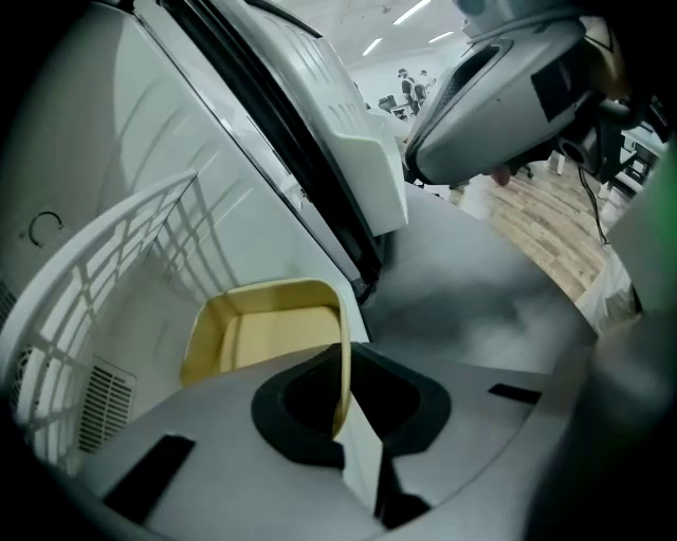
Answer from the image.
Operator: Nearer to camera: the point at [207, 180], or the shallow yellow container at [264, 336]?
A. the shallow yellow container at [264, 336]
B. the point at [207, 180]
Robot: B.
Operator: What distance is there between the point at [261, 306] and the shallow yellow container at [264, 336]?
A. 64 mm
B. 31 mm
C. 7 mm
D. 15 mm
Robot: B.
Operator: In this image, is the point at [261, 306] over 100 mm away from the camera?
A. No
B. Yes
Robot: B.
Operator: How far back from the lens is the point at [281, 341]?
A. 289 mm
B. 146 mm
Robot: B.
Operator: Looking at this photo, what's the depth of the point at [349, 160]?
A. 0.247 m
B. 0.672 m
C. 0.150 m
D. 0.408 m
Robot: C.
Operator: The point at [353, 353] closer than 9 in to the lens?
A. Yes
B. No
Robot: A.
